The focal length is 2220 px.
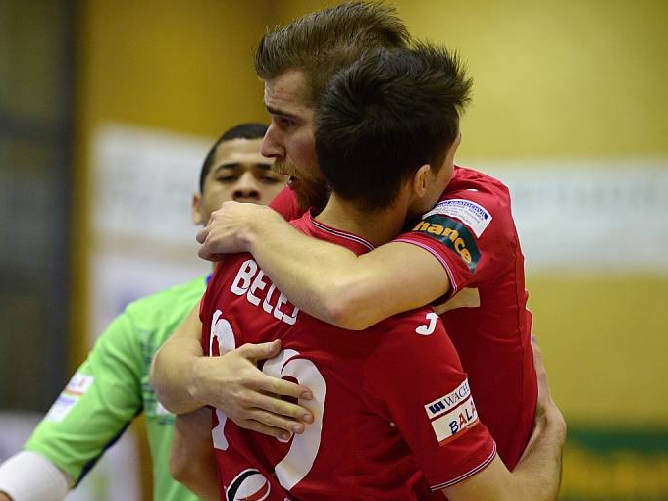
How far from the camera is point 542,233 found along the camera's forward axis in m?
16.5

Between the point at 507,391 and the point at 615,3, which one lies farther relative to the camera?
the point at 615,3

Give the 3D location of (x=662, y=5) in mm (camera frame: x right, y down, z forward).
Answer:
(2451, -1829, 16545)

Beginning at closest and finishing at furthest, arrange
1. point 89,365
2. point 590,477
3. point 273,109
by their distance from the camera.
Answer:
point 273,109
point 89,365
point 590,477

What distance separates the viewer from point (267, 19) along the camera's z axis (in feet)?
65.0

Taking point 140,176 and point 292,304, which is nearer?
point 292,304

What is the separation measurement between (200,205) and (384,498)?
2.77 meters

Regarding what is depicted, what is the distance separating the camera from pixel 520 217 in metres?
16.6

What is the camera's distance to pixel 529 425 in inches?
150

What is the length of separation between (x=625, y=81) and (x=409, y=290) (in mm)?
13640

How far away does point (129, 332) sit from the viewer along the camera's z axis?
19.4 feet

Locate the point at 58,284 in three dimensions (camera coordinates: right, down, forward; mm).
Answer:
(-2166, 270, 17409)

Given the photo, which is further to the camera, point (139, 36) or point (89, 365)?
point (139, 36)

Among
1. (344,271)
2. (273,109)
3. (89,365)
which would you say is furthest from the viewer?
(89,365)

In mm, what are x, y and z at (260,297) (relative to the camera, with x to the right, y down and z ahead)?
(-116, 74, 3490)

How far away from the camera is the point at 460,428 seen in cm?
324

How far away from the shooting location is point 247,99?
19.4 meters

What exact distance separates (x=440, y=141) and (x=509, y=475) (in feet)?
1.72

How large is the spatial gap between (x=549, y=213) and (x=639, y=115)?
997 mm

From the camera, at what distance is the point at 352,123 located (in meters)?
3.30

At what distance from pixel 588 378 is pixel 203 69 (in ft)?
15.3

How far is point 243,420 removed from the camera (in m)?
3.45

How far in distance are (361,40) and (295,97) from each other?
18 cm
